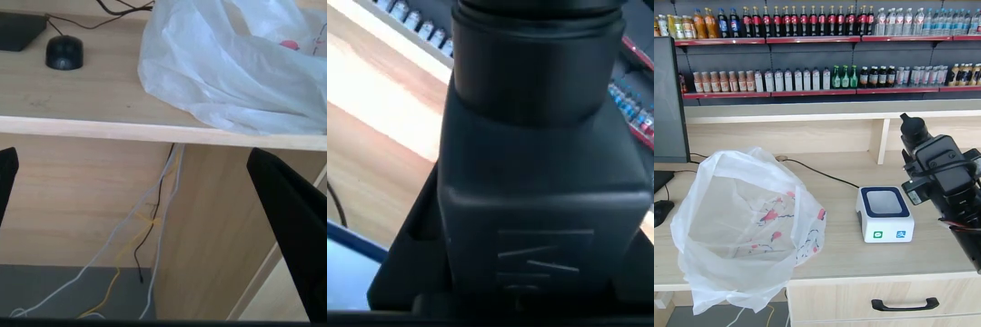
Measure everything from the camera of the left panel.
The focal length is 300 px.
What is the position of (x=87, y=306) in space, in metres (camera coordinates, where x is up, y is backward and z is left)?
(-0.513, -1.003, 0.272)

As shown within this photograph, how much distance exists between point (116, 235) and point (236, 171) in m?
0.594

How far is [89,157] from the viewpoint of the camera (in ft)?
2.773

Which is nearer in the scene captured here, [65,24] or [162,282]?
[65,24]

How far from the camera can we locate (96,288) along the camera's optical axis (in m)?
1.050

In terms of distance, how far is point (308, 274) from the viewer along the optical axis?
9.7 cm

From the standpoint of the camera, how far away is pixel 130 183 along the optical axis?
92.3 centimetres

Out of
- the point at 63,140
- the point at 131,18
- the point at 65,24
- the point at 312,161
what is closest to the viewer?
the point at 312,161

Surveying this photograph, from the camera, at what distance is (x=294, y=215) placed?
10.5 centimetres

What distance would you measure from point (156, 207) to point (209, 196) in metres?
0.323

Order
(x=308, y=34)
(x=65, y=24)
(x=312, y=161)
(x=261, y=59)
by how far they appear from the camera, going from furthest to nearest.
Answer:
(x=65, y=24) > (x=308, y=34) > (x=312, y=161) > (x=261, y=59)

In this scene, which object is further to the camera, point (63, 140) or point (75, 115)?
point (63, 140)

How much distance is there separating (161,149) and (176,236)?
10.65 inches

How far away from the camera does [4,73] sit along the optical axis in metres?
0.331

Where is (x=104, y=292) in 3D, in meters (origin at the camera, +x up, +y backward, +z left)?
(-0.480, -1.049, 0.219)

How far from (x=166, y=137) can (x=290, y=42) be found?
1.007 ft

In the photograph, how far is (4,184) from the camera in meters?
0.104

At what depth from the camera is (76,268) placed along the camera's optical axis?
1080mm

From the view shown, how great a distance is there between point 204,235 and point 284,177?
0.633 m

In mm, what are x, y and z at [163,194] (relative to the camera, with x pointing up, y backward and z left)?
(-99, -963, 8)

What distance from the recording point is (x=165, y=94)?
33.4 centimetres

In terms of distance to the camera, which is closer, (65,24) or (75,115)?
(75,115)

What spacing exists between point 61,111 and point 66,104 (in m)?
0.015
